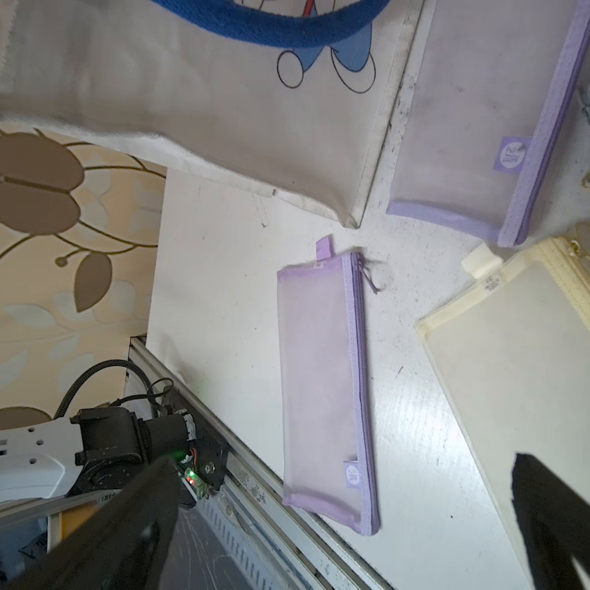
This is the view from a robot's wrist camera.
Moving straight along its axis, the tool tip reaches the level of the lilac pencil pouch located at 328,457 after 6.1 in.
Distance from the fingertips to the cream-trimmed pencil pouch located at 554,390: 6.7 in.
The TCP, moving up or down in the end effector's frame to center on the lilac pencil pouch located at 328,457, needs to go 7.5 in down.
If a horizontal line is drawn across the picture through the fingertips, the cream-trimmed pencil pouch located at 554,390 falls above it.
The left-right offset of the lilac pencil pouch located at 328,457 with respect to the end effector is 0.4 in to the left.
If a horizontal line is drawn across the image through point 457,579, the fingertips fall above it.
